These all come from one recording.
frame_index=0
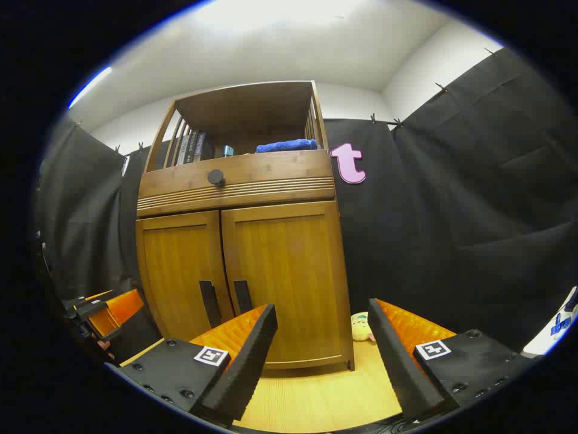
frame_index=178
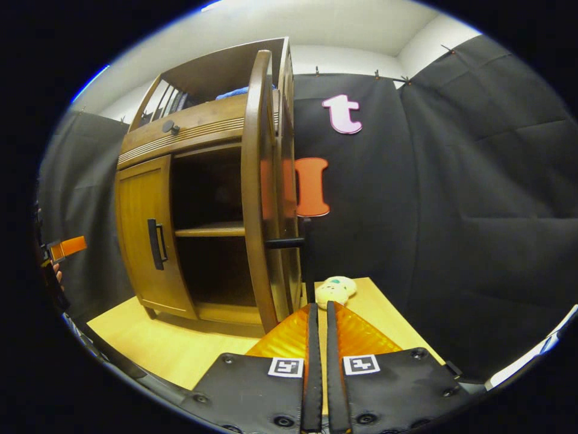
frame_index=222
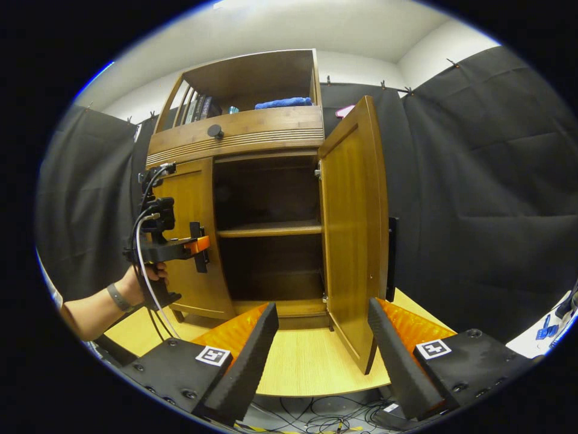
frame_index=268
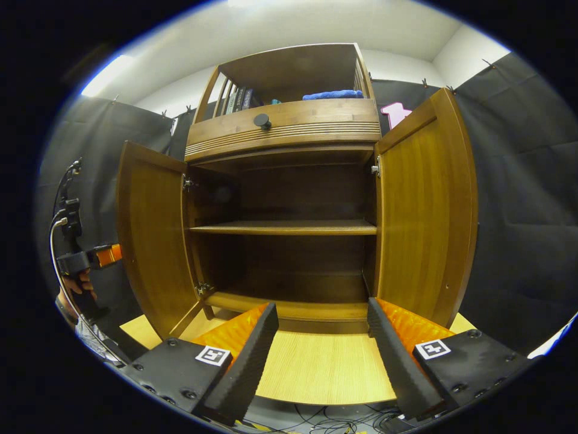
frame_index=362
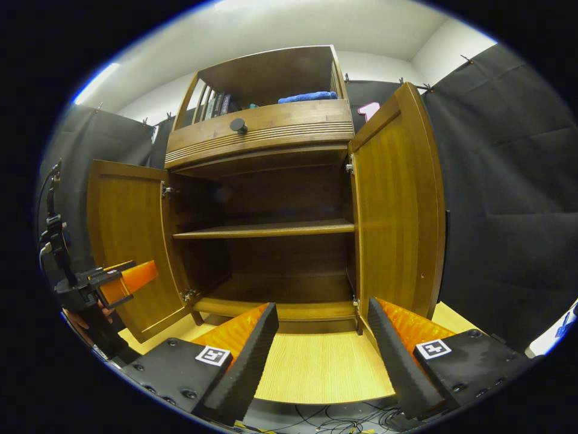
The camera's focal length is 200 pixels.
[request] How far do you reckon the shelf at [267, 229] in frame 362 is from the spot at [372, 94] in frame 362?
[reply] 115.6 cm or so.
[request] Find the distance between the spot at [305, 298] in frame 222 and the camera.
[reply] Depth: 61.1 cm.
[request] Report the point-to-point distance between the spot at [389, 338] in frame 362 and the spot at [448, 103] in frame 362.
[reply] Close to 137.5 cm.
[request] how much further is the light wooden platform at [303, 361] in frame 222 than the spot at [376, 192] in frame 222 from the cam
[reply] About 17.7 cm.
